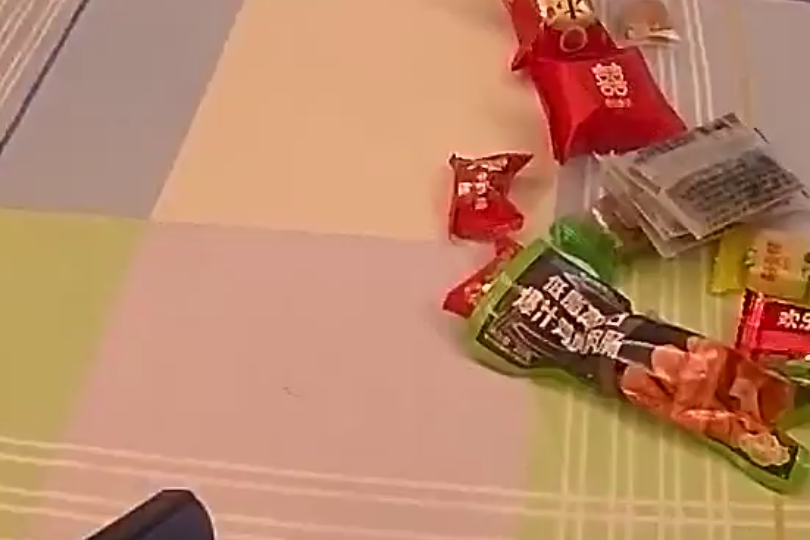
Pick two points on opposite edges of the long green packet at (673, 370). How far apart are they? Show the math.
Real span ≈ 10.7 cm
Opposite edges: (487, 287), (793, 423)
Span in the image = √((793 - 487)² + (423 - 287)²) = 335 px
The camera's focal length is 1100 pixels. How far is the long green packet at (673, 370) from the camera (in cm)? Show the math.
Distance from the camera = focal length × real span / span in the image = 1100 × 10.7 / 335 = 35.1 cm
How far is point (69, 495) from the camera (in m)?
0.30
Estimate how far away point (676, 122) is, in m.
0.43
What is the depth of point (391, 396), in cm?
34.1
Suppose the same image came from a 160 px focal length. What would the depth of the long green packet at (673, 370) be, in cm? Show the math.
Distance from the camera = focal length × real span / span in the image = 160 × 10.7 / 335 = 5.1 cm
